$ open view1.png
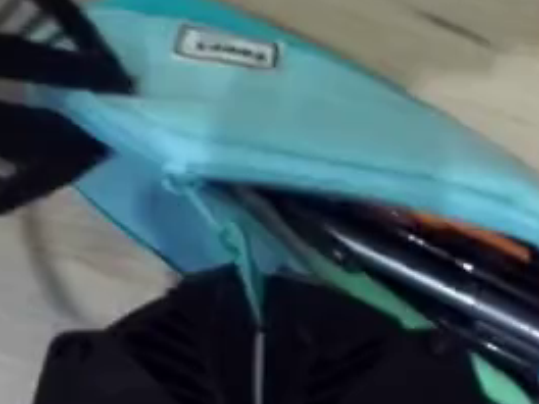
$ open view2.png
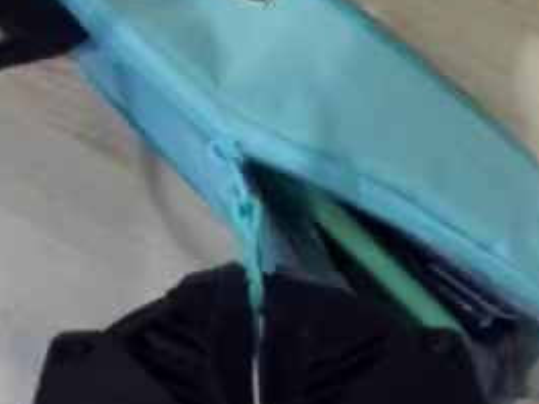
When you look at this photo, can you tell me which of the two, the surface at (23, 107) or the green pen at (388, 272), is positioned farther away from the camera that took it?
The surface at (23, 107).
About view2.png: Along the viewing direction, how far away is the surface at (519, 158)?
About 27.1 cm.
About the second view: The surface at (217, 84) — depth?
About 22.0 cm.
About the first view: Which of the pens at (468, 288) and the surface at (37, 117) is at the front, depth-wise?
The surface at (37, 117).
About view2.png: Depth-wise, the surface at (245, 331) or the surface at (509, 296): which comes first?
The surface at (245, 331).
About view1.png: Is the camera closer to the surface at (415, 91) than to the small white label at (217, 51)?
Nope.
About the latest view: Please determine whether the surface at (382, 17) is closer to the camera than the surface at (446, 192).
Nope.
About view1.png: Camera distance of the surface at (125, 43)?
About 22.3 cm.
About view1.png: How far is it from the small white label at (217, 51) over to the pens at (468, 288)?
About 11.3 cm.
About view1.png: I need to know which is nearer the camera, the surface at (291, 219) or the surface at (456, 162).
The surface at (456, 162).
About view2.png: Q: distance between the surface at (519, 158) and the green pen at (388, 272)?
About 6.2 cm.
